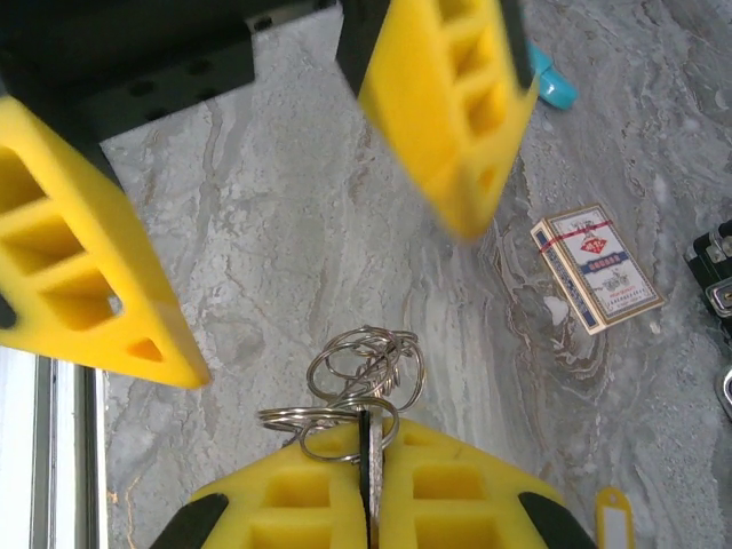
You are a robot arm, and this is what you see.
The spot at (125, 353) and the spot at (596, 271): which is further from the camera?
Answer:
The spot at (596, 271)
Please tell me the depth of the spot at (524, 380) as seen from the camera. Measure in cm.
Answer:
Roughly 28.9 centimetres
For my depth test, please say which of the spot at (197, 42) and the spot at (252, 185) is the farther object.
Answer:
The spot at (252, 185)
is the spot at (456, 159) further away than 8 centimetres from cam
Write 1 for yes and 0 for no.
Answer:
1
